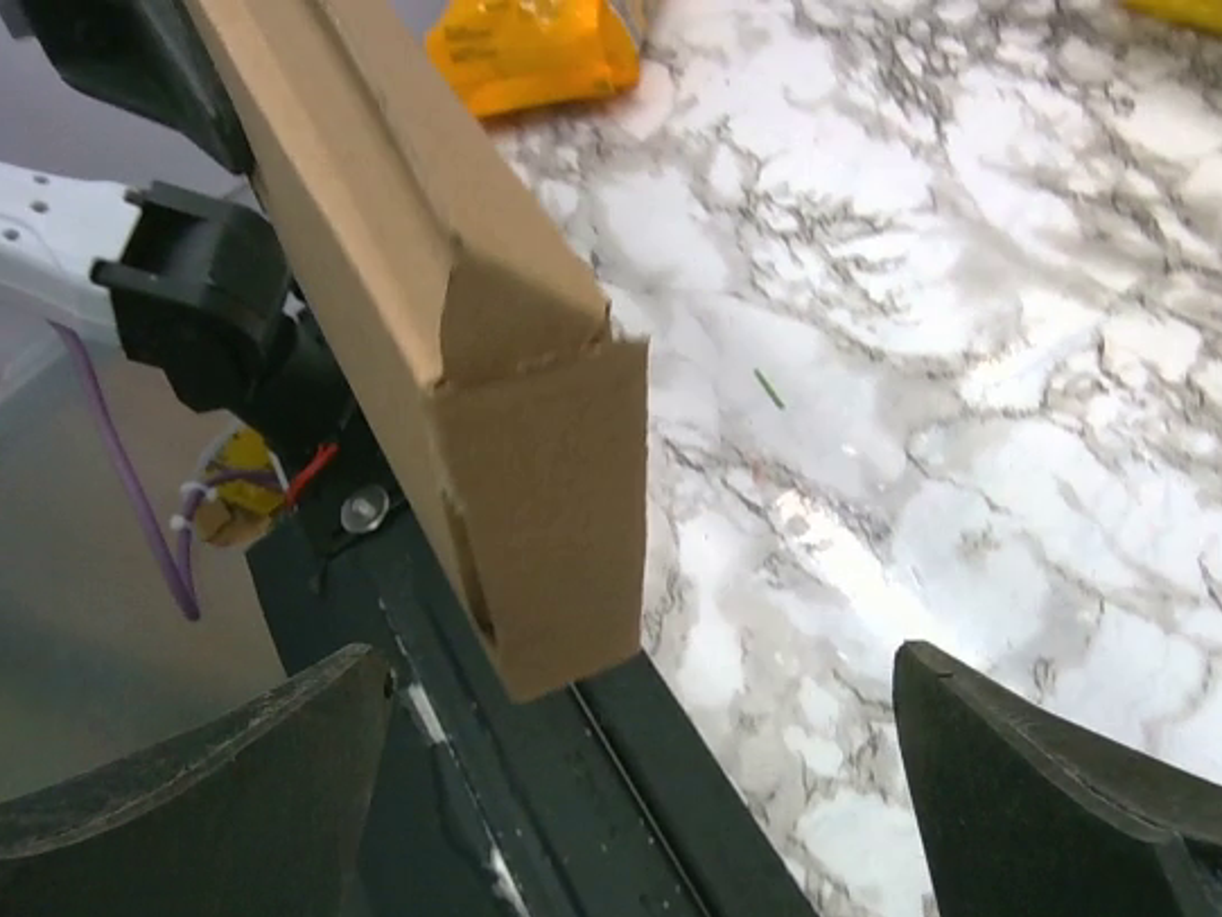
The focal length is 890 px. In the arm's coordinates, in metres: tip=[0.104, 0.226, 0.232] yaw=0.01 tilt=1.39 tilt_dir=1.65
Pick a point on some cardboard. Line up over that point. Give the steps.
Cardboard: pixel (464, 315)
Spot straight below the gripper: (636, 663)
Gap right in the picture ≈ 0.008 m, after correcting for the viewing angle (in raw pixels, the point is left of the landing spot)
Gap up in the picture ≈ 0.010 m
Picture right, in the arm's axes = (cos(yaw), sin(yaw)) = (cos(0.01), sin(0.01)) = (1.000, 0.010)
Picture up, in the arm's axes = (-sin(yaw), cos(yaw)) = (-0.010, 1.000)
Move = gap right · picture right + gap up · picture up = 0.008 · (1.000, 0.010) + 0.010 · (-0.010, 1.000) = (0.008, 0.010) m
Goal = tip + move = (0.104, 0.226) + (0.008, 0.010) = (0.112, 0.236) m
Length of the move = √(0.008² + 0.010²) = 0.013 m
Lined up already (within 0.02 m)? 0.013 < 0.02, so yes
